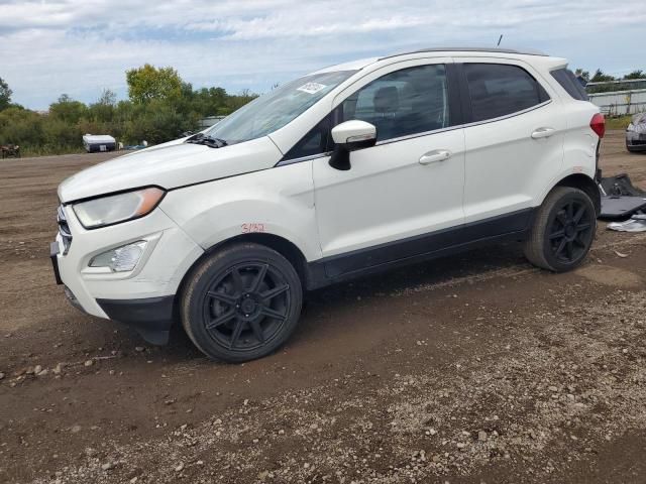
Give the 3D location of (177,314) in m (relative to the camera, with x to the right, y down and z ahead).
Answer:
(-0.94, 0.47, 3.60)

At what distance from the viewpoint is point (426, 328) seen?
3.97 m

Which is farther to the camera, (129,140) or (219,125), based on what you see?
(129,140)

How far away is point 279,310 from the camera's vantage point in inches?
144

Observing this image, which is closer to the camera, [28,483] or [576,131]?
[28,483]

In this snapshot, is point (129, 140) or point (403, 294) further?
point (129, 140)

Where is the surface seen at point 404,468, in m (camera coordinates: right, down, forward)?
(0.37, 1.03, 2.51)

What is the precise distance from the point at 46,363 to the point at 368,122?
2.76m

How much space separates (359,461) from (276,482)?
0.40 meters

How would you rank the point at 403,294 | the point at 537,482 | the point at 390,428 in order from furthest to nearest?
the point at 403,294
the point at 390,428
the point at 537,482

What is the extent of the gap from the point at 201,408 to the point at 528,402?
5.86 ft

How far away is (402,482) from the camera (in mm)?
2428

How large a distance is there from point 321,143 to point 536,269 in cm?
257

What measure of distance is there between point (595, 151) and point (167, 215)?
3.69 m

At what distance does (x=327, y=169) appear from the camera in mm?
3672

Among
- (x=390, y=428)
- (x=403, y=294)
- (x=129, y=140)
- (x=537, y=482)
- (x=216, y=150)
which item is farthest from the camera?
(x=129, y=140)

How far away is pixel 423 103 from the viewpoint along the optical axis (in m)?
4.10

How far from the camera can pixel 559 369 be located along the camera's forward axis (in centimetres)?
329

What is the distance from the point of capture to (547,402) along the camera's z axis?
117 inches

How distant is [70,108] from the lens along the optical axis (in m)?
62.4

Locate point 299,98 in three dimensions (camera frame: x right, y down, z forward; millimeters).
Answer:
(-173, -1052, 4059)

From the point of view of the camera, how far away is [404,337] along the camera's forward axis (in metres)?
3.84

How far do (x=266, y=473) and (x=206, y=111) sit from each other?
7315 cm
